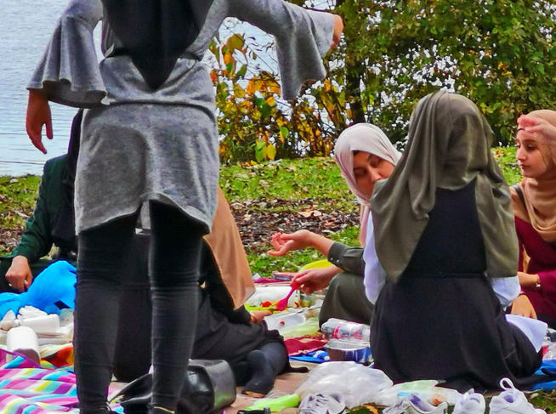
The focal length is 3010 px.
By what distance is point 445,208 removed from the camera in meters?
11.7

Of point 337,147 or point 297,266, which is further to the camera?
point 297,266

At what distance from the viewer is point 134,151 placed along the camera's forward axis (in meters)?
9.75

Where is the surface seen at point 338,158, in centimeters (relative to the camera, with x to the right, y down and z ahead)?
(27, -21, 1331)

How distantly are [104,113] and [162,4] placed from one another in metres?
0.40

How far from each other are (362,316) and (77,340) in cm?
448

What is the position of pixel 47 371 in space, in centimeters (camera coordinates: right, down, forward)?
(-101, 72, 1320)

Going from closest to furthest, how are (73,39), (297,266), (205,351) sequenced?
(73,39)
(205,351)
(297,266)

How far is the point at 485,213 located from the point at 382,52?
14.9m

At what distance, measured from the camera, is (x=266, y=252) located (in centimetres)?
1869

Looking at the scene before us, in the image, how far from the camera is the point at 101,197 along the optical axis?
9781 millimetres

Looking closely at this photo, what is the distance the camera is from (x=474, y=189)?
1171 cm

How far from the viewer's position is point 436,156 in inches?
459

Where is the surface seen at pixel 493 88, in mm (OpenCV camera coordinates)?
(1888, -1035, 26398)

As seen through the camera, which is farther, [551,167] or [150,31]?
[551,167]

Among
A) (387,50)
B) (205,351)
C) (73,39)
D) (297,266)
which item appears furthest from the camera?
(387,50)

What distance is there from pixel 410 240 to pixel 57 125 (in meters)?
31.6

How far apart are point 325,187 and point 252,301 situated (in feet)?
23.6

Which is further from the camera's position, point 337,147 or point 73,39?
point 337,147

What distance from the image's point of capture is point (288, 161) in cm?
2638

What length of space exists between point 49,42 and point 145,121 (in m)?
0.40

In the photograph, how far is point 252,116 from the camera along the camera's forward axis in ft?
95.5

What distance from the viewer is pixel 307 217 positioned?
829 inches
